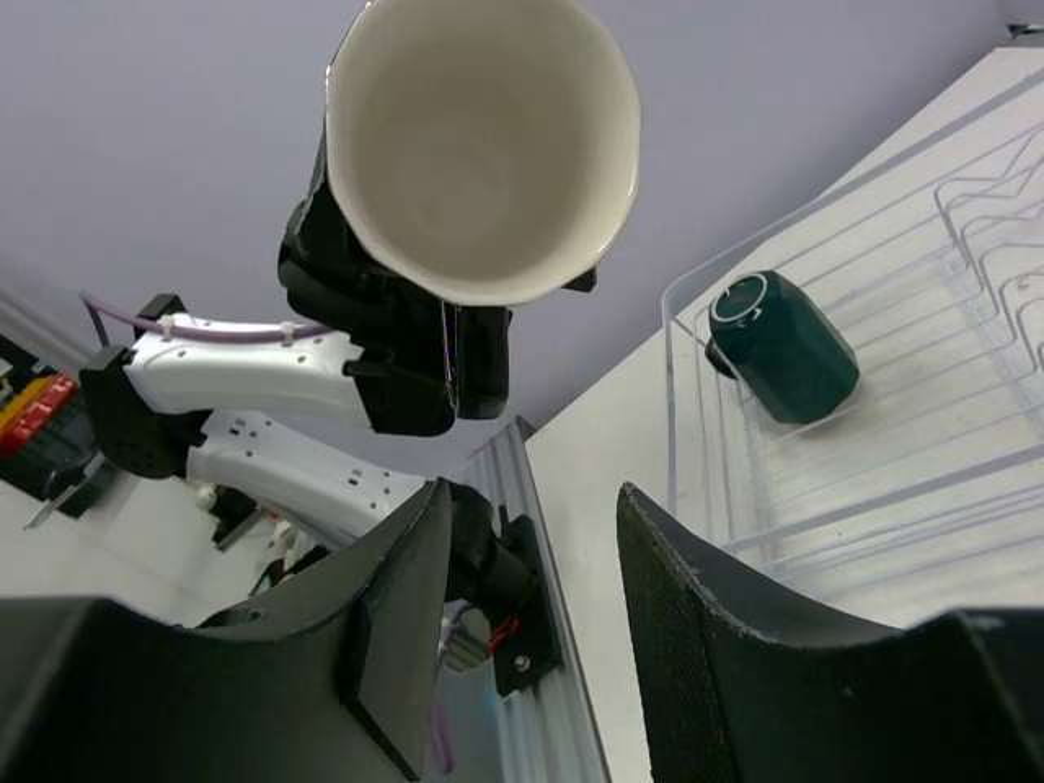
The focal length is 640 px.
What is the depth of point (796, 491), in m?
0.50
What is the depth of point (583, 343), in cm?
84.3
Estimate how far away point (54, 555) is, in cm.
222.9
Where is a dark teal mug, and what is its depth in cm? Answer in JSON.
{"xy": [783, 346], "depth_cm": 46.5}
